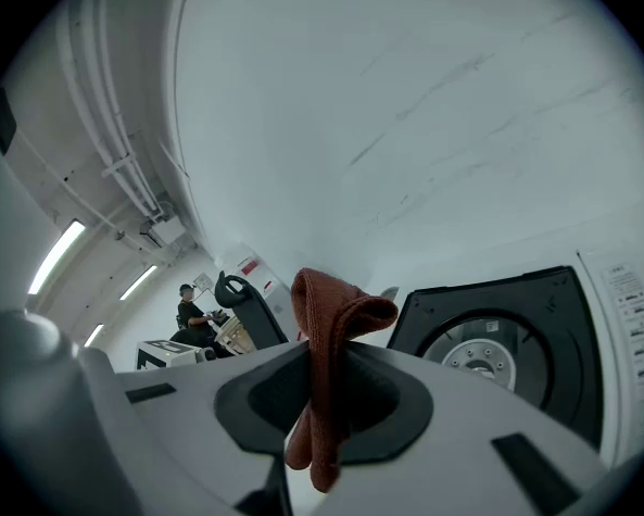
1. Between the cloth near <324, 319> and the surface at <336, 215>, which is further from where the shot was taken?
the surface at <336, 215>
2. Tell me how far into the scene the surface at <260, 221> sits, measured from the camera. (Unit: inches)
32.9in
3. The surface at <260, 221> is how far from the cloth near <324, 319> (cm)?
84.4cm
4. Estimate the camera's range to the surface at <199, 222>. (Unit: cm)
224.8cm
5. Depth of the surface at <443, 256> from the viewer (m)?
0.337m
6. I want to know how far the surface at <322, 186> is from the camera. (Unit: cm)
43.7cm
